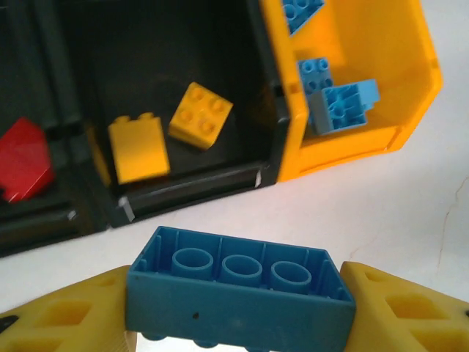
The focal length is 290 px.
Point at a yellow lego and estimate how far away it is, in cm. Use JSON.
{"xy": [201, 115], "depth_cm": 19.3}
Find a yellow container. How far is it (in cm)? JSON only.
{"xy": [375, 39], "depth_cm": 23.5}
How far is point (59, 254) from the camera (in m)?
0.204
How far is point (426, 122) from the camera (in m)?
0.295
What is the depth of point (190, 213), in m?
0.229
